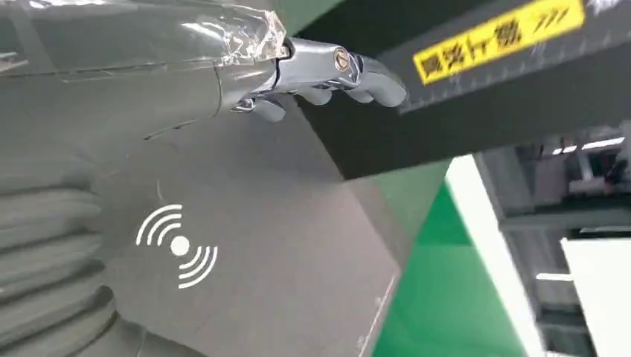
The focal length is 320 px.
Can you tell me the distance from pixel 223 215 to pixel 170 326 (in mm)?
77

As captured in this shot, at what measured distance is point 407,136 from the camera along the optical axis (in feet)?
0.860

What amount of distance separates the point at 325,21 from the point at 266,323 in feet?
0.764

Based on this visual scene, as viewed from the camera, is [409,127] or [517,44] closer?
[517,44]

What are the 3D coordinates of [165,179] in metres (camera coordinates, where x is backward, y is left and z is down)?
(-0.203, 0.099, 0.000)

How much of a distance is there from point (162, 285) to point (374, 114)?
0.650 ft

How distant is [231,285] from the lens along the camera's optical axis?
22.3 centimetres

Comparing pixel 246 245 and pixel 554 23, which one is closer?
pixel 554 23

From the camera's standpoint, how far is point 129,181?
18.7cm

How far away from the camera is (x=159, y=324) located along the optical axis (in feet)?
0.607

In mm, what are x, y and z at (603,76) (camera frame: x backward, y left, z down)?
(-175, -157, -58)

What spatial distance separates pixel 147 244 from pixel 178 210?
2.8cm

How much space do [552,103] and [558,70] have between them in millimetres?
20

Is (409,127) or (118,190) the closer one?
(118,190)

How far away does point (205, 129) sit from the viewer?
0.753 feet

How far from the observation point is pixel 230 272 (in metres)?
0.224

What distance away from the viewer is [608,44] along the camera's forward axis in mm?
166

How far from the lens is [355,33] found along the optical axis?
0.234m

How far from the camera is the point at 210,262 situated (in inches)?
8.46

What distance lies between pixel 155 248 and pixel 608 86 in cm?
27.7

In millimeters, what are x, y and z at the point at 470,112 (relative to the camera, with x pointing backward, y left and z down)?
(-224, -106, -48)
